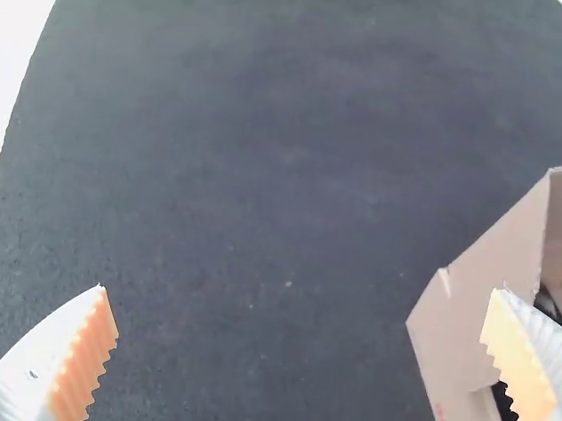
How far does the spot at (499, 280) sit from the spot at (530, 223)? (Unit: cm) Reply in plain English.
Measured in 3D, the distance from the spot at (530, 223) to the spot at (499, 280) is 3.8 cm.
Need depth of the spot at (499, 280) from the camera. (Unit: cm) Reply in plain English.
The estimated depth of the spot at (499, 280) from the camera is 22.6 cm.
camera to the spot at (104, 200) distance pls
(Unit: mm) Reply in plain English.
The range from the camera to the spot at (104, 200) is 423 mm.
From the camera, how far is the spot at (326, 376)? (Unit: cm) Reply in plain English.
The estimated depth of the spot at (326, 376) from the camera is 34.0 cm.
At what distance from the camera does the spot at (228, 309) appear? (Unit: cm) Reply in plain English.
The spot at (228, 309) is at a depth of 36.9 cm.
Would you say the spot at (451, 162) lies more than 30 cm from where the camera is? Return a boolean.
true
